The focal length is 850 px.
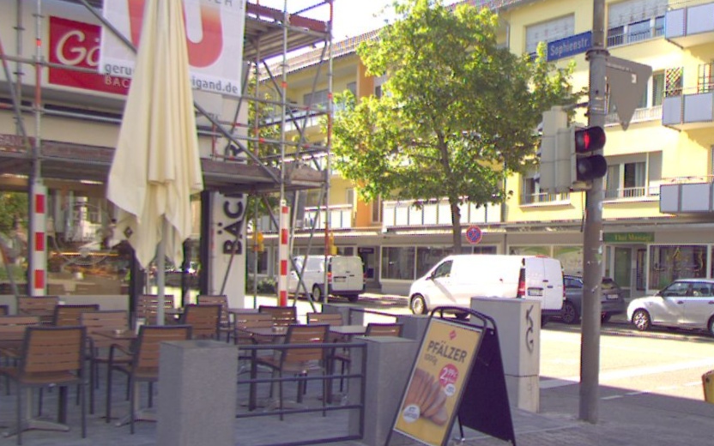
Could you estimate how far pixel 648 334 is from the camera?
2071 cm

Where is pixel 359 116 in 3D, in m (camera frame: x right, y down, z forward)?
(0.15, -3.55, 30.30)

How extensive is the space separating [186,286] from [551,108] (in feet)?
29.3

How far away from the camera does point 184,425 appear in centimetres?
574

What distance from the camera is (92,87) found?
11568 mm

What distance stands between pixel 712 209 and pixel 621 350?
13.3 metres

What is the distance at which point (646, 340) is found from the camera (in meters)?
18.1

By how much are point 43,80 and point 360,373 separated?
6.56 meters

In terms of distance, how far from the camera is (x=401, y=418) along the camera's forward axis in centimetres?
637

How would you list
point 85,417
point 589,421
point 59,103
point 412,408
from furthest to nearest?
point 59,103 → point 589,421 → point 85,417 → point 412,408

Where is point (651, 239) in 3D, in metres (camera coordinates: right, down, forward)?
(10.40, 0.55, 29.05)

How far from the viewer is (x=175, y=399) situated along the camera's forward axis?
5871mm

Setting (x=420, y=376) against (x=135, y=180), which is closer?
(x=420, y=376)

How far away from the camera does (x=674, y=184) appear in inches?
1058

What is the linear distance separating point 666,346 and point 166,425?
503 inches

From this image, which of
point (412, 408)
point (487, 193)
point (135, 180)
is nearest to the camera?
point (412, 408)

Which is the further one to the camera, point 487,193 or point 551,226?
point 551,226

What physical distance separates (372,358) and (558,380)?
6087 millimetres

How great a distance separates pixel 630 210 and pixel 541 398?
73.4ft

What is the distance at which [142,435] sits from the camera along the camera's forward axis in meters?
6.72

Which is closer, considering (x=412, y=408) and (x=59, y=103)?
(x=412, y=408)

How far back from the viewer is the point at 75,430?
687 centimetres

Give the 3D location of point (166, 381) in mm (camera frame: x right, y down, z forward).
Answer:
(-1282, 1052, 5981)
